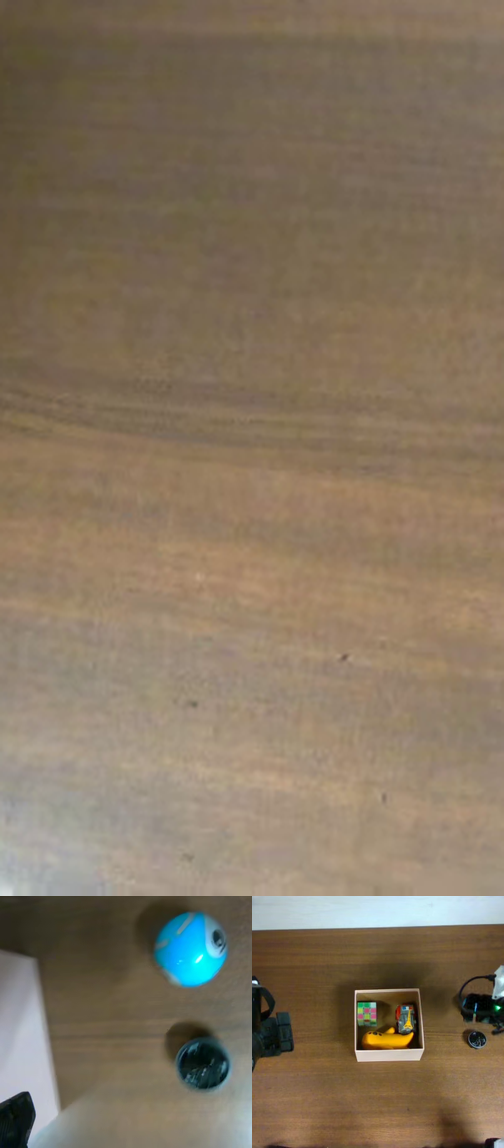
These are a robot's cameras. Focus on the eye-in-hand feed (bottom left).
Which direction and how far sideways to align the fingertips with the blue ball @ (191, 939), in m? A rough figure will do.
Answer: right: 0.04 metres
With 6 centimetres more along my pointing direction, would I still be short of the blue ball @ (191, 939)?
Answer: yes
